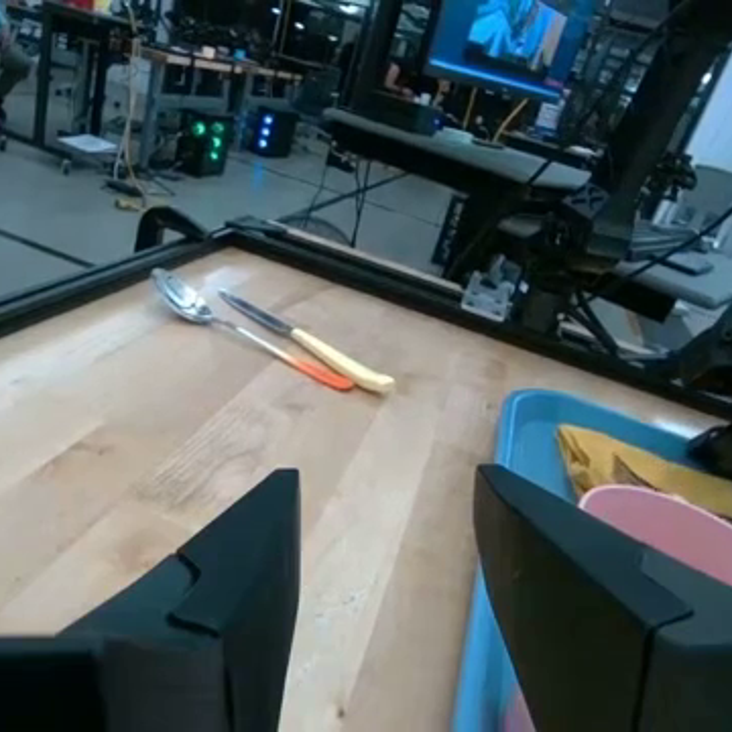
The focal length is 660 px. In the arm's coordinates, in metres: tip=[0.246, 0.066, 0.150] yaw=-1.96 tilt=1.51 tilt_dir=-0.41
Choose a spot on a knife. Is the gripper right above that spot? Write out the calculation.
Knife: at (377, 383)
Where the gripper would land: below the image
Offset right in the image ≈ 0.075 m
Offset up in the image ≈ 0.391 m
Image right, in the arm's axes = (cos(yaw), sin(yaw)) = (cos(-1.96), sin(-1.96)) = (-0.379, -0.925)
Image up, in the arm's axes = (-sin(yaw), cos(yaw)) = (0.925, -0.379)
Move = offset right × image right + offset up × image up = 0.075 × (-0.379, -0.925) + 0.391 × (0.925, -0.379) = (0.333, -0.218) m
Target = tip + move = (0.246, 0.066) + (0.333, -0.218) = (0.579, -0.152) m
Distance to move = √(0.333² + (-0.218)²) = 0.398 m
Lined up (within 0.02 m)? 0.398 ≥ 0.02, so no
